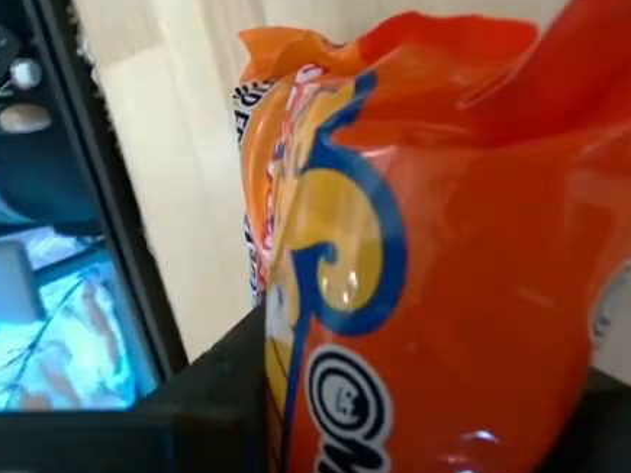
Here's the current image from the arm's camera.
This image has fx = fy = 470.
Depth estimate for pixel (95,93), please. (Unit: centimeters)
20.1 centimeters

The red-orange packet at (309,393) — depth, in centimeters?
6.1 centimeters

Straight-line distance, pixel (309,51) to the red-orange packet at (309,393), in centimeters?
6.8 centimeters

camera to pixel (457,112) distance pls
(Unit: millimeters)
56 millimeters

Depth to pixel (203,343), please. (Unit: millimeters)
213 millimeters

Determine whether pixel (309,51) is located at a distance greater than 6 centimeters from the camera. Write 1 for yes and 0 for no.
1

